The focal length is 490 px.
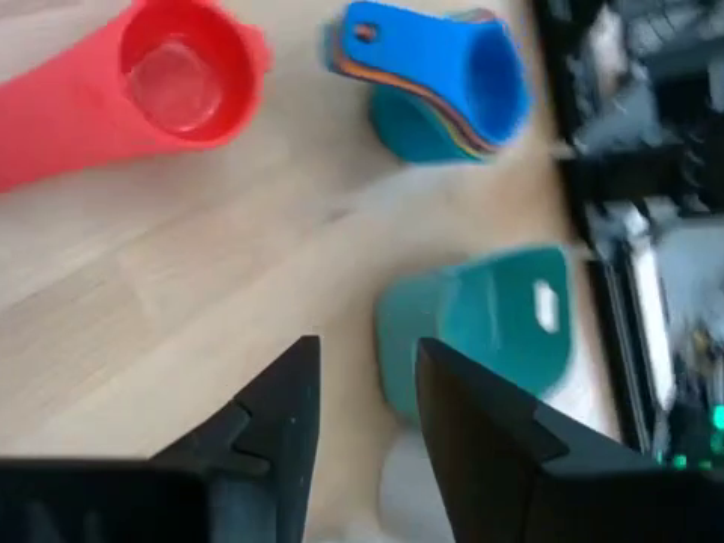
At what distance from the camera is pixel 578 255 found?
50.6cm

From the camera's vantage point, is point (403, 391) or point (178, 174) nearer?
point (178, 174)

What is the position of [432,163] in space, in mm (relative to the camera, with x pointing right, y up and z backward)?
(43, 67, -305)

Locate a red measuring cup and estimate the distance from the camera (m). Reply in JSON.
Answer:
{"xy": [168, 76], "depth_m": 0.193}

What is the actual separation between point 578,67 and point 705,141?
0.12 metres

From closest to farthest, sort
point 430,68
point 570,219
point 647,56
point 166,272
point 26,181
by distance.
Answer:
point 26,181, point 166,272, point 430,68, point 570,219, point 647,56

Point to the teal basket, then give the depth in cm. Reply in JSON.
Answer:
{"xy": [483, 325], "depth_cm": 38.4}

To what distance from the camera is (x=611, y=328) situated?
1.800 feet

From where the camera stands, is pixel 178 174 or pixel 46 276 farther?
pixel 178 174

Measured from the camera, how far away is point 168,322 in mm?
200

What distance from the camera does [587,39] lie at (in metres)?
0.44

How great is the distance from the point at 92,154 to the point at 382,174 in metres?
0.18

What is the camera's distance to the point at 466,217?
367 millimetres

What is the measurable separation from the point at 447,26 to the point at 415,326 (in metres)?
0.15

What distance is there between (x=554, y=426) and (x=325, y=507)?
0.807 ft

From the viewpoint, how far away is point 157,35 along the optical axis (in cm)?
18.2

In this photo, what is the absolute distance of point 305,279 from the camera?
26.1 centimetres

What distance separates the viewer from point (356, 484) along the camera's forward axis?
0.29 m

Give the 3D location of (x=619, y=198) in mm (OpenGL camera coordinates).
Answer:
(237, 68, -469)
